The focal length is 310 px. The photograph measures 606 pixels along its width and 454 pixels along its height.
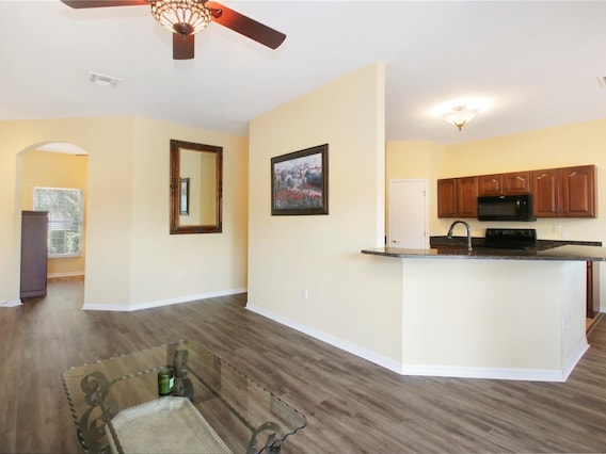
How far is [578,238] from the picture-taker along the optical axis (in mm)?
4463

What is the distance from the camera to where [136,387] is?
2.11 meters

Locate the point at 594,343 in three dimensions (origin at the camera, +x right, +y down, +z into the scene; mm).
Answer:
(2999, 1201, 3178)

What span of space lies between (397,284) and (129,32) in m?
2.97

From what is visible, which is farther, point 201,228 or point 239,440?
point 201,228

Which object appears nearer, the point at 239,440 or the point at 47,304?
the point at 239,440

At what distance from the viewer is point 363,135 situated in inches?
115

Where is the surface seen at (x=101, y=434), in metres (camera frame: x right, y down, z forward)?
(-1.00, 1.03, 1.56)

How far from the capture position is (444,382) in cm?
246

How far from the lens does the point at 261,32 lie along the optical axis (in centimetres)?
190

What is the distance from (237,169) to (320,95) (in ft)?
8.13

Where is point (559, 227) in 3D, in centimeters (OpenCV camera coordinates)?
(385, 1, 465)

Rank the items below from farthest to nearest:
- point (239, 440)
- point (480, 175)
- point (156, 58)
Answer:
point (480, 175)
point (156, 58)
point (239, 440)

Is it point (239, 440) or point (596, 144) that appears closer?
point (239, 440)

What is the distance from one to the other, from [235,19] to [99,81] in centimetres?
226

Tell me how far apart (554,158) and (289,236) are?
13.7 ft

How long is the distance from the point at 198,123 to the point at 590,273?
230 inches

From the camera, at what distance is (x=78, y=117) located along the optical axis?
4.42m

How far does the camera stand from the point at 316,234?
11.4ft

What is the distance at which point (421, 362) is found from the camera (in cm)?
262

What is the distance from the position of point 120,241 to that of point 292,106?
9.90 ft

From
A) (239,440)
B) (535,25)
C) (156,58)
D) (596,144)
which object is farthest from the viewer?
(596,144)

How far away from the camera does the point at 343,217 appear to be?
10.4 feet
